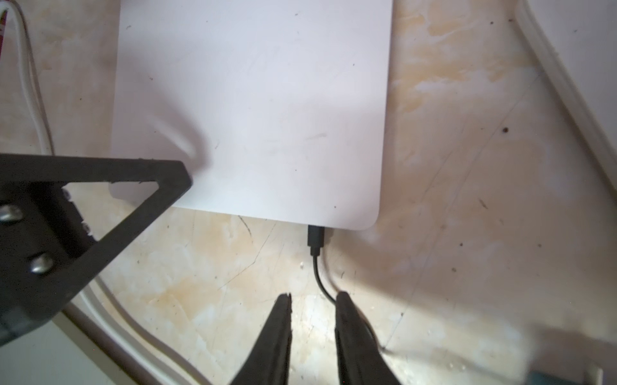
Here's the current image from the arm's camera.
Point column 296, row 312 lies at roughly 0.14 m from the camera.
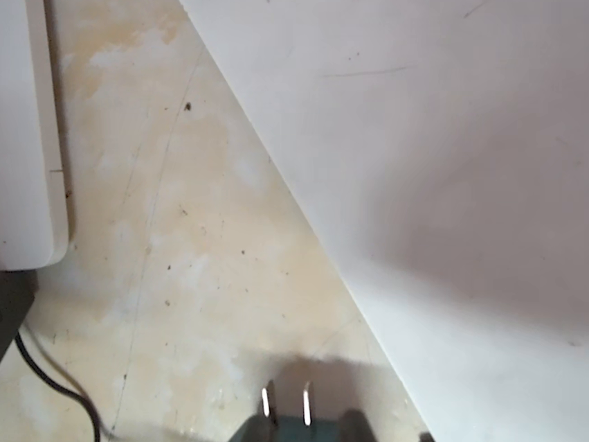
Point column 60, row 407 lies at roughly 0.20 m from the camera.
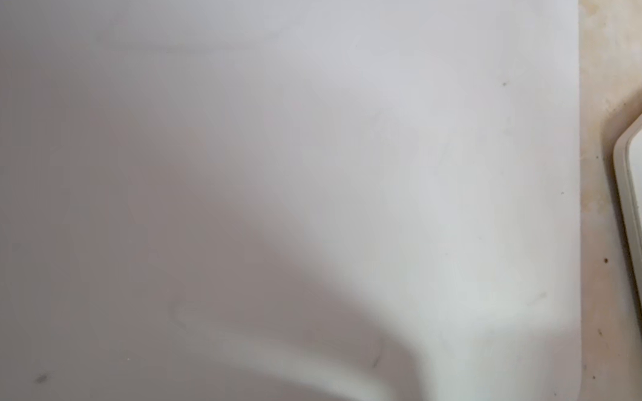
Point column 449, row 110 lies at roughly 0.11 m from the camera.
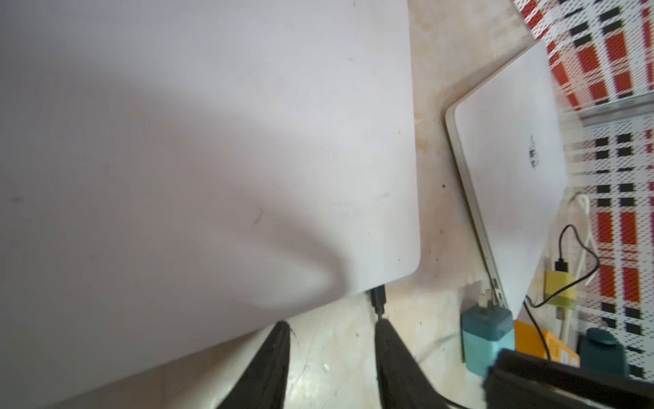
Point column 91, row 54 lies at roughly 0.06 m from the camera.
